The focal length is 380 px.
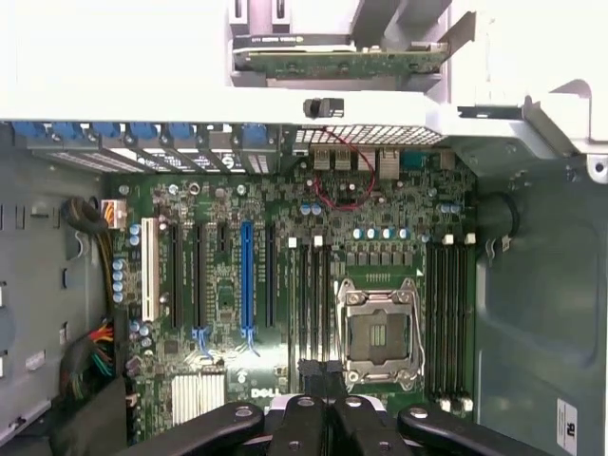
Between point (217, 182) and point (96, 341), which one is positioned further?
point (217, 182)

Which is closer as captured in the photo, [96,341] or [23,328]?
[23,328]

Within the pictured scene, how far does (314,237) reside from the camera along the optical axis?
0.314 metres

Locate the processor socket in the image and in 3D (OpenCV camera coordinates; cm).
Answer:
(380, 333), at (6.9, 9.1, 33.5)

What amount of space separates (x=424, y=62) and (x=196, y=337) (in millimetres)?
287

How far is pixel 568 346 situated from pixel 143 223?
0.319 meters

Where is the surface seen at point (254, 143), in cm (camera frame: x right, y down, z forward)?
(-2.9, -5.2, 21.8)

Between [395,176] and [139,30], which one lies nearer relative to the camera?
[395,176]

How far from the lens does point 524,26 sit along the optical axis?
1.186 ft

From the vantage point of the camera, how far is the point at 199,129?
21.7 centimetres

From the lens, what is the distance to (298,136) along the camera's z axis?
0.273 metres

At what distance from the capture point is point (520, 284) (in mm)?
285

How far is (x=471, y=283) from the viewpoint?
0.341 m

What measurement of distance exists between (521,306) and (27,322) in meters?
0.339

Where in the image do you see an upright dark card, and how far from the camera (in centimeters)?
(337, 58), 27.7 centimeters

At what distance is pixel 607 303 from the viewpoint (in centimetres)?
19.9

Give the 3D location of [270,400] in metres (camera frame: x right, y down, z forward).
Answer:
(-0.029, 0.150, 0.332)

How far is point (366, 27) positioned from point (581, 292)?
0.269m

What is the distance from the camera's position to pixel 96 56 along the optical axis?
0.329 meters
